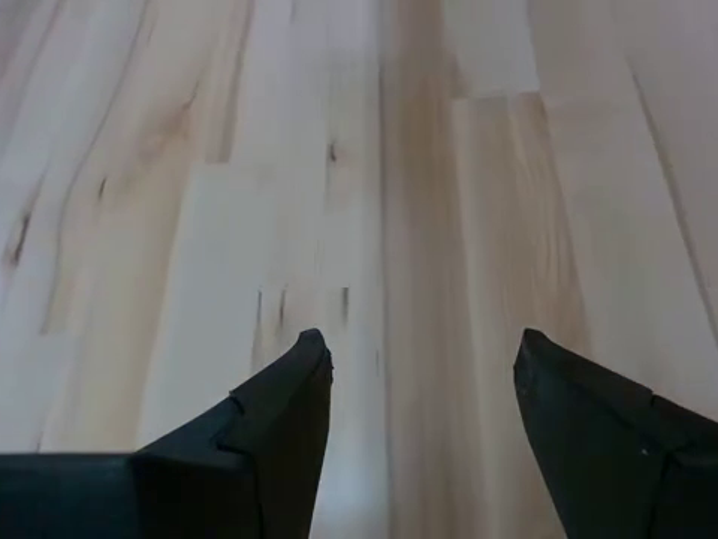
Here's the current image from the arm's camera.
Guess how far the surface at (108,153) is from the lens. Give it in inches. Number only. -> 10.1
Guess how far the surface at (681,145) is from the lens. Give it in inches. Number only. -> 8.2
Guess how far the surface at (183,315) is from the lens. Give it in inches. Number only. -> 8.2
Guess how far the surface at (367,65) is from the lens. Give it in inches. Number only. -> 10.1
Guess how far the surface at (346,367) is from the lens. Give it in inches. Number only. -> 7.3
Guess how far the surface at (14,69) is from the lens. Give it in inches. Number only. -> 11.8
